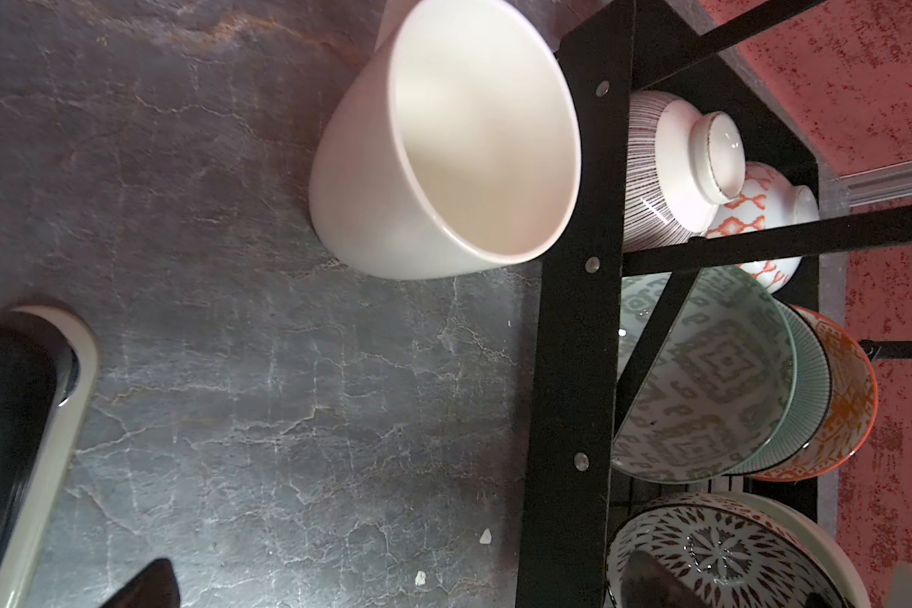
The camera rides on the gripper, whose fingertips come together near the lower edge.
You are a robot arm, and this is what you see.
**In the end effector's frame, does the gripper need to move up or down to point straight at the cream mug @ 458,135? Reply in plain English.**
To aim directly at the cream mug @ 458,135, the end effector must shift, in its own frame, up.

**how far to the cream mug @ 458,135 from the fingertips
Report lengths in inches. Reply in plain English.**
The separation between the fingertips and the cream mug @ 458,135 measures 6.5 inches.

